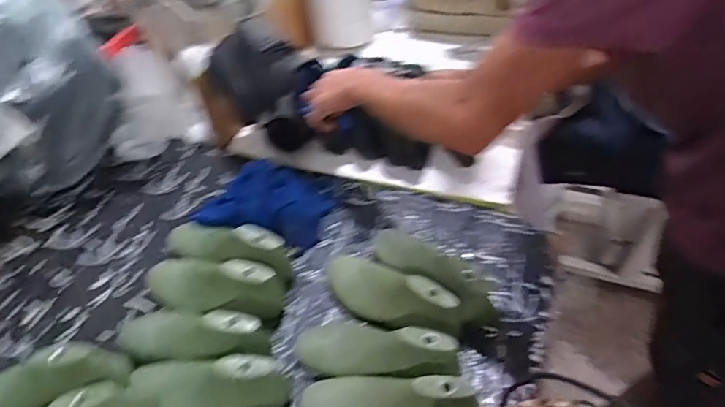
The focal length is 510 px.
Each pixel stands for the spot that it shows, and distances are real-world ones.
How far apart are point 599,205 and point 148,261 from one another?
4.722 ft

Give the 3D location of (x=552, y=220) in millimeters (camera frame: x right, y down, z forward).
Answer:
(674, 59, 1803)

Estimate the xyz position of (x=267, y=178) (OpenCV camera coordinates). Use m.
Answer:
(-0.150, -0.039, 0.811)

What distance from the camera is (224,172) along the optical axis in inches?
36.24

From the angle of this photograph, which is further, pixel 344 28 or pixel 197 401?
pixel 344 28

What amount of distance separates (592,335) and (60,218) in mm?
1611

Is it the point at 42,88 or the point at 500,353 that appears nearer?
the point at 500,353

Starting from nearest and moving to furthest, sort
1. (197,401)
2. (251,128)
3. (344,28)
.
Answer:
(197,401) → (251,128) → (344,28)

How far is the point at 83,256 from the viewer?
2.601 feet

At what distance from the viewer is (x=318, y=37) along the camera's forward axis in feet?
3.956

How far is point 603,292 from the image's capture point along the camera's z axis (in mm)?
1620

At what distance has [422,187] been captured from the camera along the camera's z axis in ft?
2.875

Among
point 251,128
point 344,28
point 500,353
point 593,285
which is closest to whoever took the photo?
point 500,353

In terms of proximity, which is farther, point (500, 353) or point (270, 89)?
point (270, 89)

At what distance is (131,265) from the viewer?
777 mm

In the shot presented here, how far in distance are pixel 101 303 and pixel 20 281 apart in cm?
14.4

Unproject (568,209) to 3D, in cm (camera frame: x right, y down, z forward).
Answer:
(75.7, 2.1, 187.4)

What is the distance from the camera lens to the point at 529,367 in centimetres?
65.4

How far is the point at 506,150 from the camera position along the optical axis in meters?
0.856

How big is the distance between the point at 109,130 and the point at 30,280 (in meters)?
0.300

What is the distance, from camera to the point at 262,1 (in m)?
1.182

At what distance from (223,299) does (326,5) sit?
731 mm

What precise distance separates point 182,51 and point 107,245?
0.362 m
